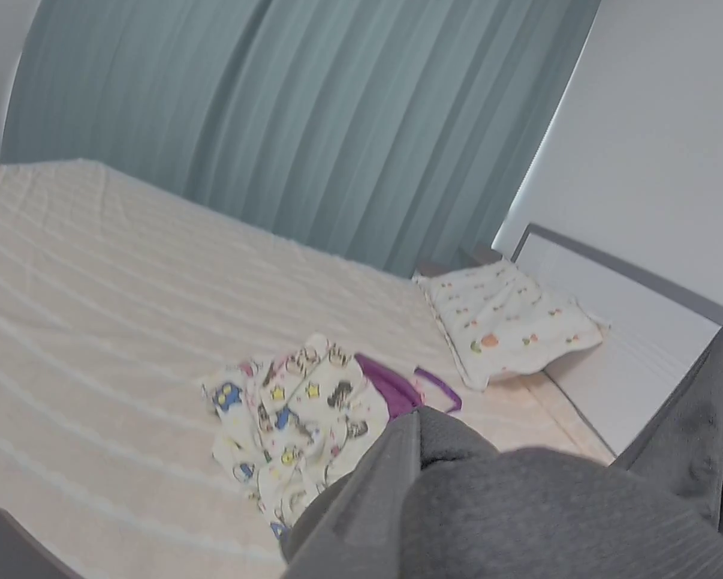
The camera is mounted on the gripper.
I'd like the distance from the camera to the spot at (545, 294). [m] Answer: 0.909 metres
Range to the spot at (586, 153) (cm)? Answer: 99.3 centimetres
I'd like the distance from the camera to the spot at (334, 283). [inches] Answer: 41.1 inches
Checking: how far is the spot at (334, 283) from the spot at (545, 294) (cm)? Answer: 70.4 centimetres
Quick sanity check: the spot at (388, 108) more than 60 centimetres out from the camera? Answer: yes
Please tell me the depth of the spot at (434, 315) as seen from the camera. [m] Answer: 1.085 metres
